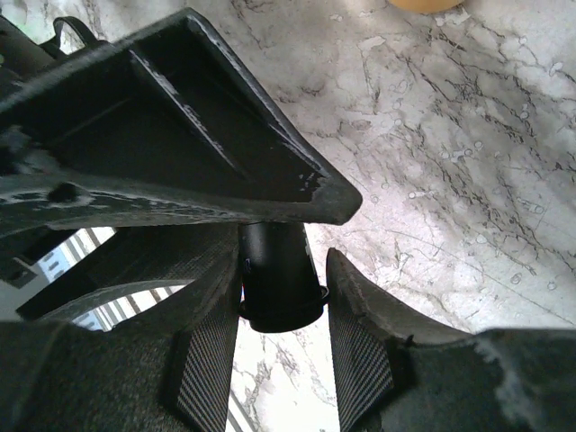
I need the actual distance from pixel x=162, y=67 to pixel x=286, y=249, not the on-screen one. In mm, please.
72
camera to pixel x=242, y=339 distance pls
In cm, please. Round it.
32
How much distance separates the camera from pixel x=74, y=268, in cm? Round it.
15
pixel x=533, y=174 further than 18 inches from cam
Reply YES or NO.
NO
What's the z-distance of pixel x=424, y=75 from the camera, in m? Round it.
0.25
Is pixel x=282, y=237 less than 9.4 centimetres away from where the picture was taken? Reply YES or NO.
NO
